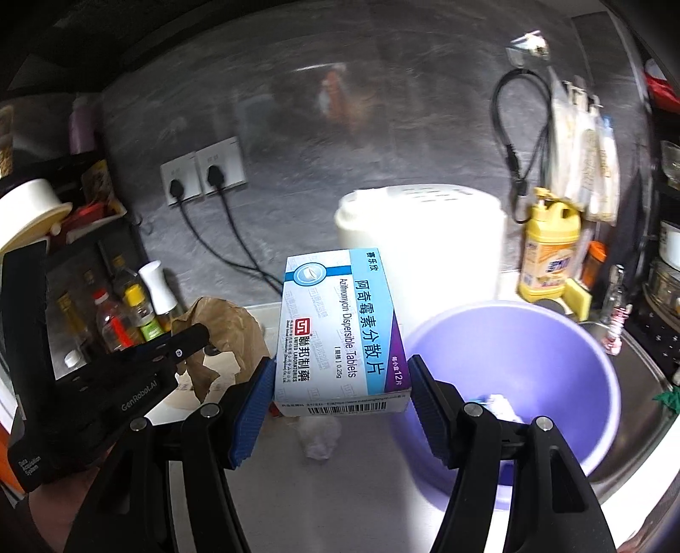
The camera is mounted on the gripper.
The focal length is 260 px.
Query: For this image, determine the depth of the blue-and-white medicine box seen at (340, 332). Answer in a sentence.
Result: That's 5.2 inches.
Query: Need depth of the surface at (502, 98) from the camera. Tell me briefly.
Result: Around 12.8 inches.
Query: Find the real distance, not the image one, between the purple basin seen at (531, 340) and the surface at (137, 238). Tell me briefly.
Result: 27.7 inches
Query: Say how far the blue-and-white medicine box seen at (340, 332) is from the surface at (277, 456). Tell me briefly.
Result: About 10.4 inches apart.
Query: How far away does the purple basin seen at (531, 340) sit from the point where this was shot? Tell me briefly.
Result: About 8.3 inches from the camera.
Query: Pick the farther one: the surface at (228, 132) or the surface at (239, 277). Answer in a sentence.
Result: That's the surface at (239, 277).
